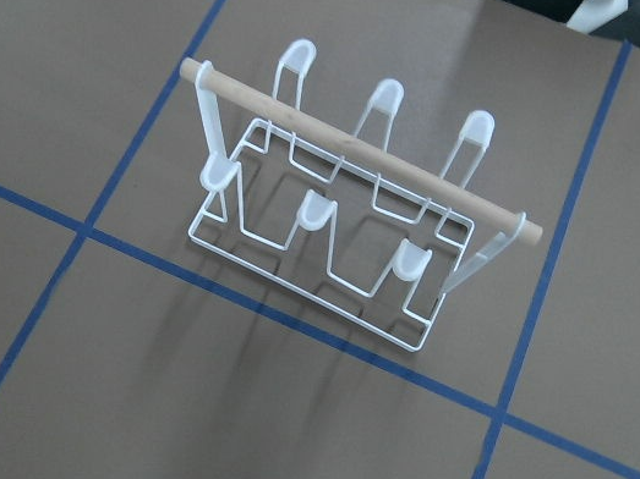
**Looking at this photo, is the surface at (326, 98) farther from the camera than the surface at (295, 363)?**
Yes.

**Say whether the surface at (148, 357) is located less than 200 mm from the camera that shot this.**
No.

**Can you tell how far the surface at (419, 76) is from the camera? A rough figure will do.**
576 mm.

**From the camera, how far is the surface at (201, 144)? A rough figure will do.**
540 mm.

